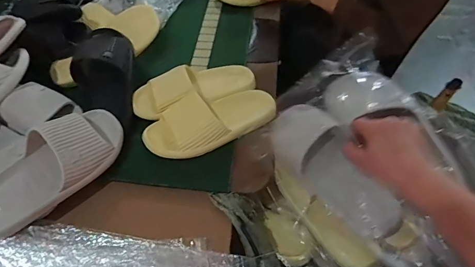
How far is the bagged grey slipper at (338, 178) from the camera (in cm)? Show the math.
Edge pixels: (280, 112), (391, 234)
Physical span parallel to the image plane ≈ 25.1 cm
Apparent span = √((391 − 280)² + (234 − 112)²) = 165 px
Focal length ≈ 350 px
Distance from the camera = focal length × physical span / apparent span = 350 × 25.1 / 165 = 53.2 cm
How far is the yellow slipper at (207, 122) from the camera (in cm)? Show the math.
Edge pixels: (147, 149), (265, 91)
Physical span parallel to the image plane ≈ 24.4 cm
Apparent span = √((265 − 147)² + (149 − 91)²) = 131 px
Distance from the camera = focal length × physical span / apparent span = 350 × 24.4 / 131 = 65.2 cm
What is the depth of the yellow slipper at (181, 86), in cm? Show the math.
Edge pixels: (132, 109), (251, 71)
Physical span parallel to the image plane ≈ 25.3 cm
Apparent span = √((251 − 132)² + (109 − 71)²) = 125 px
Distance from the camera = focal length × physical span / apparent span = 350 × 25.3 / 125 = 70.8 cm
